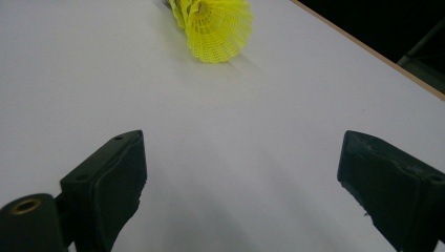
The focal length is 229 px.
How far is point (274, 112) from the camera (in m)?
0.201
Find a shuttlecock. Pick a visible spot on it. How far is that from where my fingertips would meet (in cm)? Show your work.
Where the fingertips would meet: pixel (240, 139), depth ~ 11.2 cm
Shuttlecock: pixel (214, 23), depth ~ 23.3 cm
Ahead = object depth - fingertip depth = 23.3 - 11.2 = 12.1 cm
Right of the fingertips ~ -1.6 cm
Down from the fingertips ~ -11.1 cm
Straight-line distance = sqrt(ahead**2 + right**2 + down**2) = sqrt(12.1**2 + (-1.6)**2 + (-11.1)**2) = 16.5 cm
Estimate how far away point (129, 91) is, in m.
0.170
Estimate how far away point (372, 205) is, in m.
0.077
